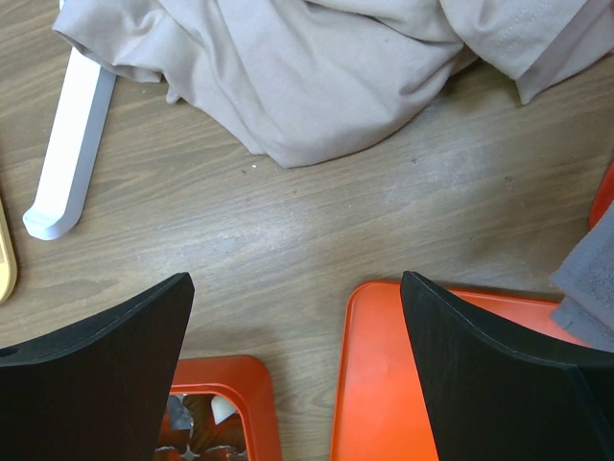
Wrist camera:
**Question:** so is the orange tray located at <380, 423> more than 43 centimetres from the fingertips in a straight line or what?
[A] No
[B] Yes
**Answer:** A

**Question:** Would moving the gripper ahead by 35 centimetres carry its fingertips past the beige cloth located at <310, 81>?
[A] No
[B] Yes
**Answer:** B

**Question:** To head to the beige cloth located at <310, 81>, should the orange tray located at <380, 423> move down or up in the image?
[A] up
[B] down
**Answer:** A

